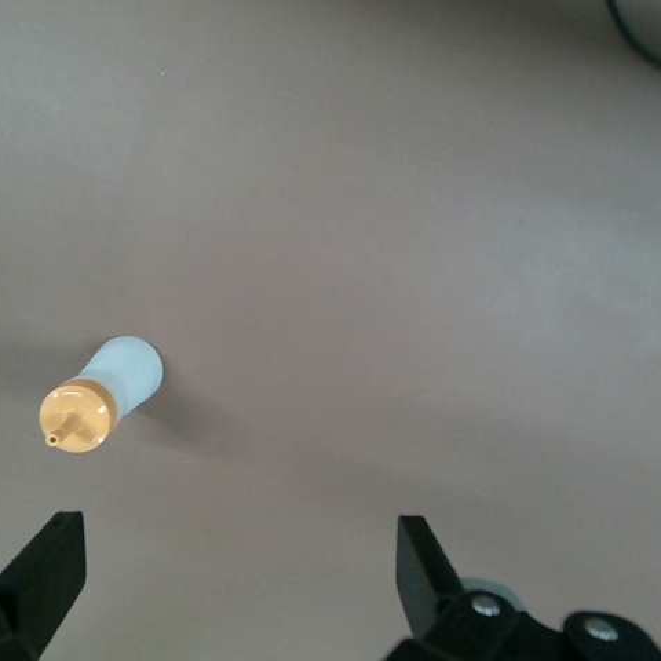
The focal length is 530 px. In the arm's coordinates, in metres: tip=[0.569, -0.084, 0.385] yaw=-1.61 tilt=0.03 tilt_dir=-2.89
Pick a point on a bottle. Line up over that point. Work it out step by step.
Bottle: at (79, 413)
Going straight down, the gripper lands at: (262, 335)
Gap right in the image ≈ -0.135 m
Gap up in the image ≈ -0.034 m
Image right, in the arm's axes = (cos(yaw), sin(yaw)) = (cos(-1.61), sin(-1.61)) = (-0.039, -0.999)
Image up, in the arm's axes = (-sin(yaw), cos(yaw)) = (0.999, -0.039)
Move = gap right × image right + gap up × image up = -0.135 × (-0.039, -0.999) + (-0.034) × (0.999, -0.039) = (-0.029, 0.136) m
New position = tip + move = (0.569, -0.084) + (-0.029, 0.136) = (0.540, 0.052) m
Length of the move = √((-0.029)² + 0.136²) = 0.139 m
Lined up before the move (within 0.02 m)? 0.139 ≥ 0.02, so no
